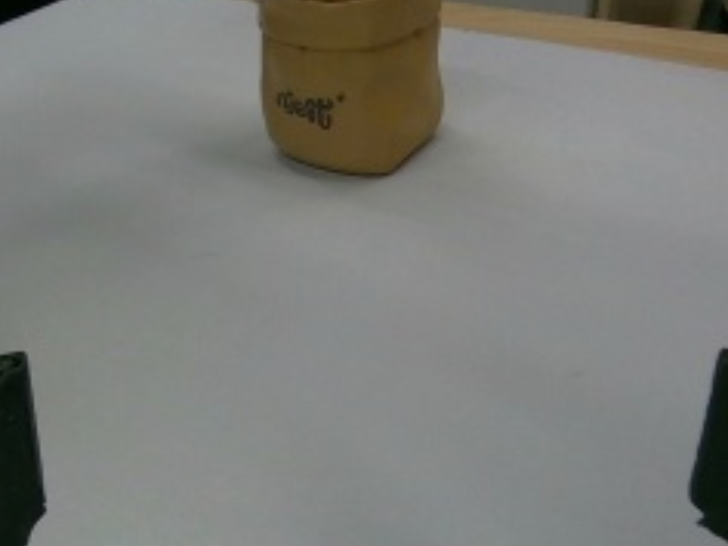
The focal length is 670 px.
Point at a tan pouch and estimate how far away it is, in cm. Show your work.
Pixel: (347, 57)
Endpoints: (262, 69), (435, 65)
Span in pixels = √((435 − 262)² + (69 − 65)²) = 173 px
Actual span ≈ 7.5 cm
Distance from the camera = focal length × actual span / span in pixels = 670 × 7.5 / 173 = 29.0 cm
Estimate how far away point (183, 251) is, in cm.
28.3
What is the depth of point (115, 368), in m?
0.234
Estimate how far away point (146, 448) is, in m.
0.205
